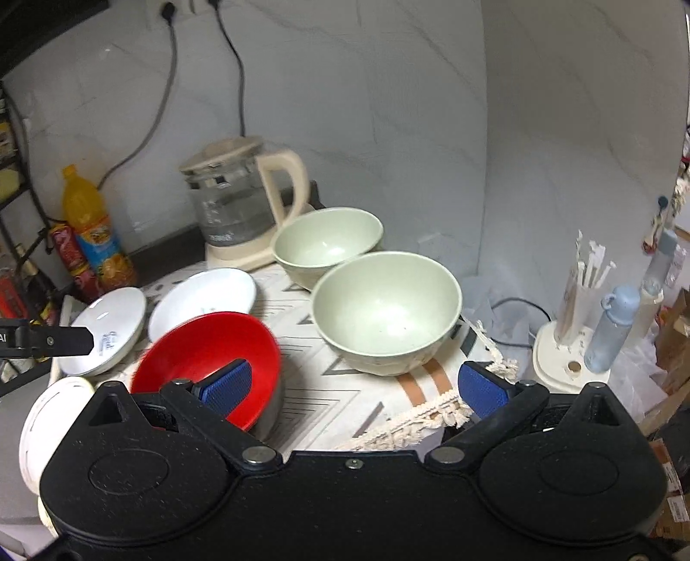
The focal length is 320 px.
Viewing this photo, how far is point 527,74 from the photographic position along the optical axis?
596mm

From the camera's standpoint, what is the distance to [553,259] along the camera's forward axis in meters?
0.792

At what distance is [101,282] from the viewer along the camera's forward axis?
0.484m

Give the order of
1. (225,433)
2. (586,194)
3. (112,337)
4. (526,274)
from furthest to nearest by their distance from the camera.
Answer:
(526,274) → (586,194) → (112,337) → (225,433)

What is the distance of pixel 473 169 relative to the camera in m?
0.881

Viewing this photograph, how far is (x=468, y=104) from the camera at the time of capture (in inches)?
29.39

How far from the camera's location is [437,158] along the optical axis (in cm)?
80.0

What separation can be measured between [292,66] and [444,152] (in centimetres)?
46.8

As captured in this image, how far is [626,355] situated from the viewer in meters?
0.628

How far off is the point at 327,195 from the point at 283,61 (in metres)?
0.323

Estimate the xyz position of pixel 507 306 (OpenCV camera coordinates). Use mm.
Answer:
(504, 73, 974)

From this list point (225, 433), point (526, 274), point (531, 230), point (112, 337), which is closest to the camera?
point (225, 433)

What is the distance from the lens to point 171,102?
451mm

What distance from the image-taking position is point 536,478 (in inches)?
1.72

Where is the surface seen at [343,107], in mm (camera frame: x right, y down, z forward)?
(-24, -380, 617)

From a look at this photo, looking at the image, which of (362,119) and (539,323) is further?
(539,323)

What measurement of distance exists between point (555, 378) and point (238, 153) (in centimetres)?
69.8

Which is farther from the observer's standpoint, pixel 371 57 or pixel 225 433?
pixel 371 57

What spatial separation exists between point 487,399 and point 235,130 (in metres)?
0.623

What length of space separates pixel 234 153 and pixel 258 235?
0.136 metres

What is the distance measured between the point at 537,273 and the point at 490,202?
0.270 meters

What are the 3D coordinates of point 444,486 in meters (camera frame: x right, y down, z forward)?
(0.016, 0.036, 0.048)

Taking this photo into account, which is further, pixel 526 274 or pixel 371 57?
pixel 526 274
